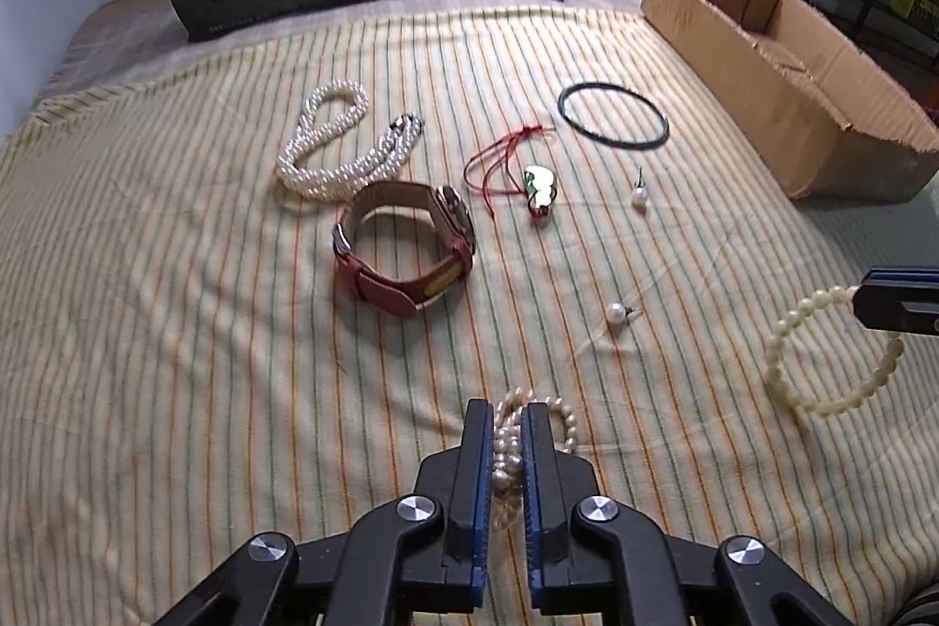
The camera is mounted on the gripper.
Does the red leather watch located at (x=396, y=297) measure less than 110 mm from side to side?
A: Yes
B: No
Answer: A
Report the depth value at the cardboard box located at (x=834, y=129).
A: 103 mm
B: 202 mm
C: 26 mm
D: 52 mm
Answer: B
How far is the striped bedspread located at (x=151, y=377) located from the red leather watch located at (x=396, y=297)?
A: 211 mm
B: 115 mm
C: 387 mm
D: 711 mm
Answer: B
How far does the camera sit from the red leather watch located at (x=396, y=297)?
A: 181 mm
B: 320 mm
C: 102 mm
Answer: A
